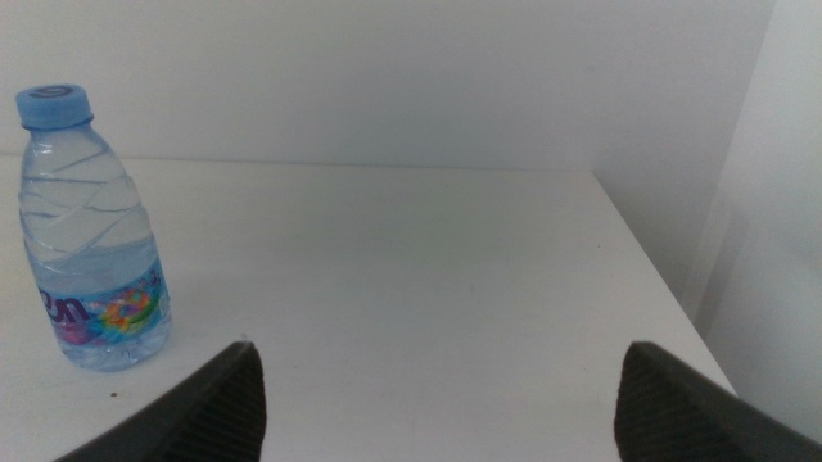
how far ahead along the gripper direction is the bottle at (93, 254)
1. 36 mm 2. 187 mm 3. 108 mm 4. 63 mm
2
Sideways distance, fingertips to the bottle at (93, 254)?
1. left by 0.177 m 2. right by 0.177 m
1
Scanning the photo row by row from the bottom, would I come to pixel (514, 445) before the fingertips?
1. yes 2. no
1
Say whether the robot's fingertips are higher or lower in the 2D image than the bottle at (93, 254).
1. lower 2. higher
1
